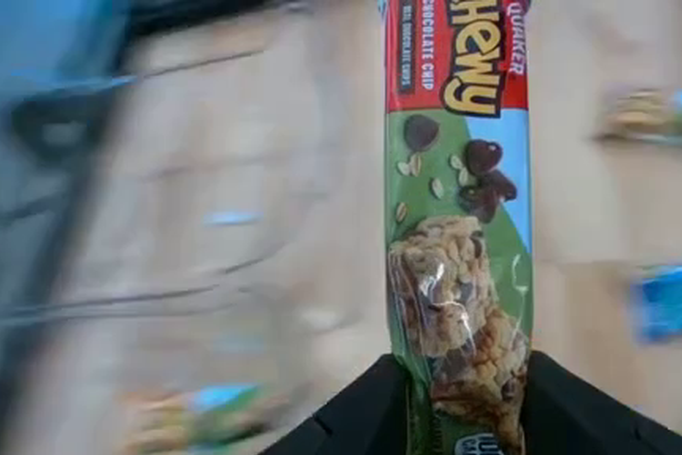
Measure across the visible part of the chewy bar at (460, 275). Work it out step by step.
Real size ~ 2.7 cm
Edge pixels: (389, 278), (531, 274)
Size in the image = sqrt((531 - 389)**2 + (278 - 274)**2) = 142 px
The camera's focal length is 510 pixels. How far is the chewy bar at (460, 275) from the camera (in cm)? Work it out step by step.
Depth = focal length * real size / size in the image = 510 * 2.7 / 142 = 9.7 cm
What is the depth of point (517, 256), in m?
0.097
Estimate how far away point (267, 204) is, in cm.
37.1
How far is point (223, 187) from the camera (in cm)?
39.1
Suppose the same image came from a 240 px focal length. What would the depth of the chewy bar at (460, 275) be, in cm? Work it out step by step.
Depth = focal length * real size / size in the image = 240 * 2.7 / 142 = 4.6 cm
